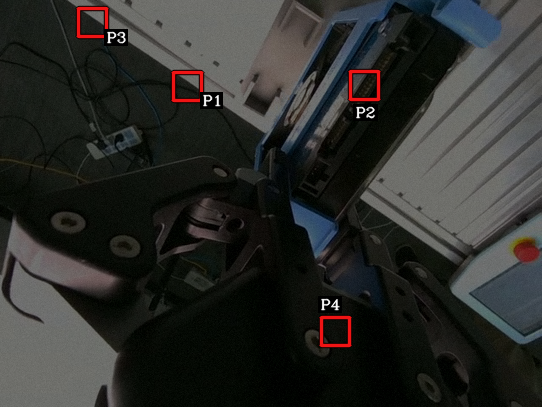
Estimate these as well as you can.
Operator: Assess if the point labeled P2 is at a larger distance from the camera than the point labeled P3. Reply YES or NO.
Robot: NO
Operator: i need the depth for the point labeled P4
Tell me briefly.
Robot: Around 0.072 metres.
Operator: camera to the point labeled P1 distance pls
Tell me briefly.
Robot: 1.202 metres or so.
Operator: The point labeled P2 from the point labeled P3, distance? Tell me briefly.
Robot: approx 1.286 metres
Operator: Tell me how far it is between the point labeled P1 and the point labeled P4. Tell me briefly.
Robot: Straight line: 1.253 metres.
